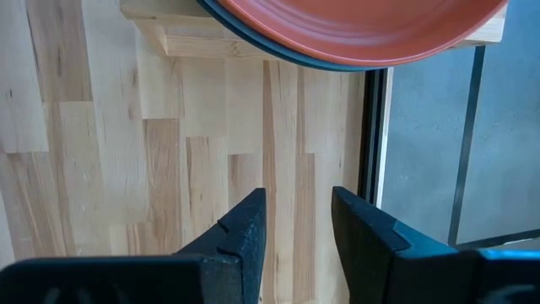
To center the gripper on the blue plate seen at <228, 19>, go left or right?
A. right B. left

B

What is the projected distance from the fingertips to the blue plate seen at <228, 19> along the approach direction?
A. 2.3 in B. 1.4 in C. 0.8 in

C

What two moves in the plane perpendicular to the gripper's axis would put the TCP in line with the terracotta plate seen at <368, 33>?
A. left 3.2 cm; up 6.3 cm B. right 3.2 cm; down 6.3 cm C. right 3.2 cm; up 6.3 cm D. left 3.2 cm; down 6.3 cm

C

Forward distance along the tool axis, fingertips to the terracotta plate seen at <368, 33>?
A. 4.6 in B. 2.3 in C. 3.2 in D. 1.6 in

D

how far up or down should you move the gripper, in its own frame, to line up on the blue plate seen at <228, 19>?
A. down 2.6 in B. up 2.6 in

B

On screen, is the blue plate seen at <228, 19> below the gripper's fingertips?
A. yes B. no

B

